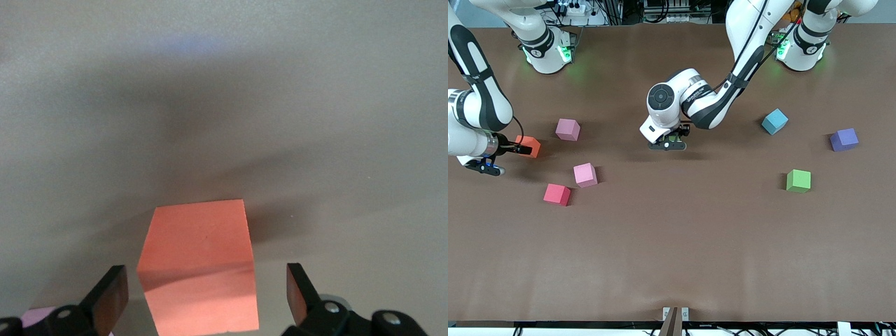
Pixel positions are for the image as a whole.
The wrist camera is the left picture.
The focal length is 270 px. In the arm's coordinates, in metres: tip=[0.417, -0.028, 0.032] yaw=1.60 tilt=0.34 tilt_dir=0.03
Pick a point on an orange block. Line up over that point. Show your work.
Orange block: at (200, 270)
Where the gripper would land: (207, 267)
Offset right in the picture ≈ -0.003 m
Offset up in the picture ≈ 0.015 m
Picture right, in the arm's axes = (cos(yaw), sin(yaw)) = (cos(1.60), sin(1.60)) = (-0.029, 1.000)
Picture up, in the arm's axes = (-sin(yaw), cos(yaw)) = (-1.000, -0.029)
Move = offset right × picture right + offset up × picture up = -0.003 × (-0.029, 1.000) + 0.015 × (-1.000, -0.029) = (-0.015, -0.003) m
Goal = tip + move = (0.417, -0.028) + (-0.015, -0.003) = (0.402, -0.031) m
Length of the move = √((-0.015)² + (-0.003)²) = 0.015 m
Lined up to begin with (within 0.02 m)? 0.015 < 0.02, so yes
